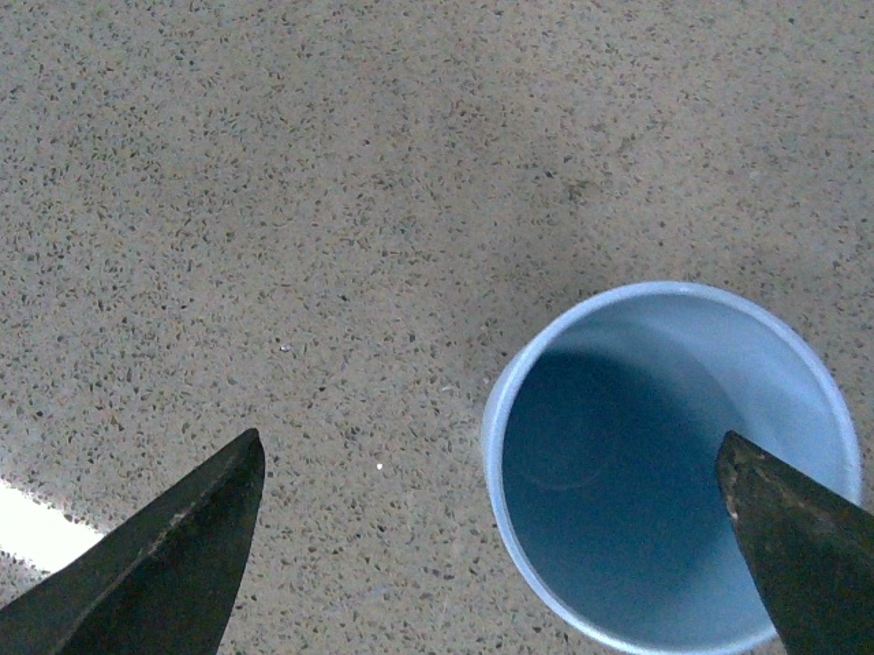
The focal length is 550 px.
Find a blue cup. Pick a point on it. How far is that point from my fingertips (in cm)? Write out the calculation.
Where the fingertips would meet: at (484, 450), depth ≈ 10.2 cm
Blue cup: at (765, 355), depth ≈ 12.4 cm
Forward = object depth - fingertip depth = 12.4 - 10.2 = 2.2 cm
Right of the fingertips ≈ 6.6 cm
Down from the fingertips ≈ -1.7 cm
Distance = √(forward² + right² + down²) = √(2.2² + 6.6² + (-1.7)²) = 7.2 cm
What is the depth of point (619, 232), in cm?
22.7
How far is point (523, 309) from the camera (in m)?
0.221
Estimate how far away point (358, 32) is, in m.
0.240
